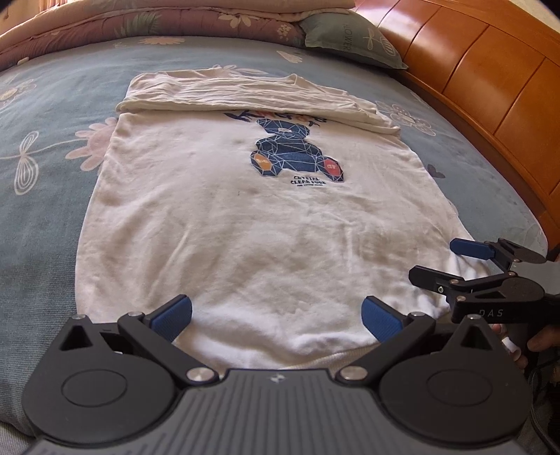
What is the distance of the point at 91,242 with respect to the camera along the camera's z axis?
5.95 inches

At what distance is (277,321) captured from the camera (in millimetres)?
160

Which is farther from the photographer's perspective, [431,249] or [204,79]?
[204,79]

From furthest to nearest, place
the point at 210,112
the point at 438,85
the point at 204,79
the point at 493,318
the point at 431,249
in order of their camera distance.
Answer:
the point at 438,85
the point at 204,79
the point at 210,112
the point at 431,249
the point at 493,318

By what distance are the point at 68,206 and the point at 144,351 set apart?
17.7cm

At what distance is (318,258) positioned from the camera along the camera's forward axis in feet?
0.647

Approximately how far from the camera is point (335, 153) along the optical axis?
1.002ft

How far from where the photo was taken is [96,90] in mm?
303

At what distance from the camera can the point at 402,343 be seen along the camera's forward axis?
7.3cm

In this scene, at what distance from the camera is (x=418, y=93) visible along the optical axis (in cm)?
78.5

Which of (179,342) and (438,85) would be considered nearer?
(179,342)

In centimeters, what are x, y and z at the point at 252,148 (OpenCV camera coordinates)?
(-2.7, -9.3, 26.7)

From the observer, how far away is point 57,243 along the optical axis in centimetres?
14.6

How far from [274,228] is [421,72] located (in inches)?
39.96

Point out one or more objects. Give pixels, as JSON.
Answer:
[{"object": "bed", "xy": [46, 217]}]

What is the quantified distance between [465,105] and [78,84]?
105.7 cm

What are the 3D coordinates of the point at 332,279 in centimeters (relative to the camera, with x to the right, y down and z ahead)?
(4.1, 3.2, 18.9)

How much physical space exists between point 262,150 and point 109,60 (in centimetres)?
51.0
